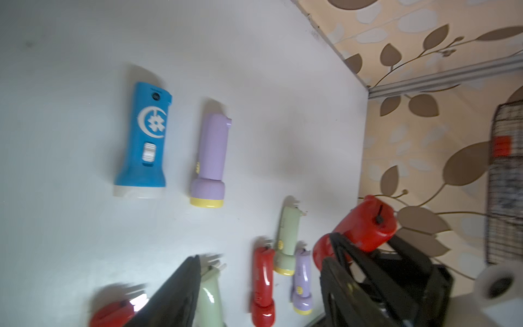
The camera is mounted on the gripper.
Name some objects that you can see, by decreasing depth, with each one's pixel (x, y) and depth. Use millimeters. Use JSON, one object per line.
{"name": "purple flashlight", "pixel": [302, 300], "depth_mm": 403}
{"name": "light green flashlight", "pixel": [284, 261], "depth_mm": 353}
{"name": "red flashlight", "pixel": [262, 309], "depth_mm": 322}
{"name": "light green flashlight", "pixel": [209, 311], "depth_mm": 252}
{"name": "purple flashlight", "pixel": [207, 190], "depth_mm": 236}
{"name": "blue flashlight", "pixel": [141, 175], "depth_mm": 184}
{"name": "red flashlight", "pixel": [372, 223], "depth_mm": 177}

